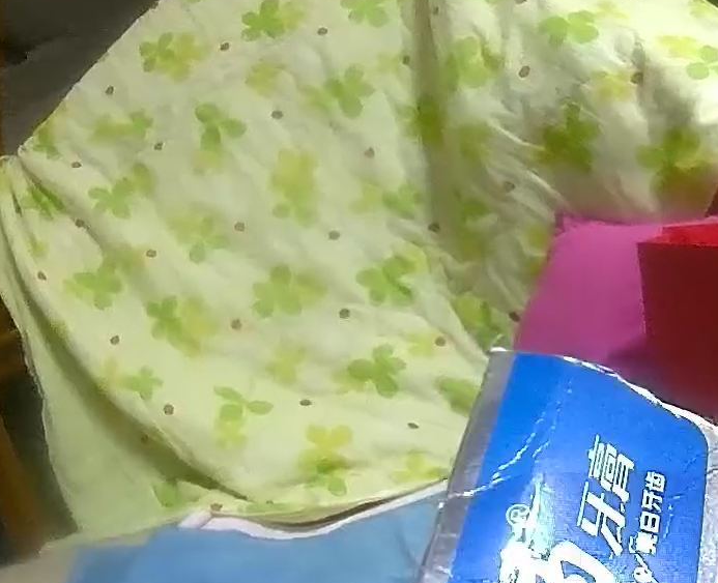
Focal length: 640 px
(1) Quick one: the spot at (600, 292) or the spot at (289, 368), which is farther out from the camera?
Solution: spot at (289, 368)
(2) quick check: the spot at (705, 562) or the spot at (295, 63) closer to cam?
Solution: spot at (705, 562)
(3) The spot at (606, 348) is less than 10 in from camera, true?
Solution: No
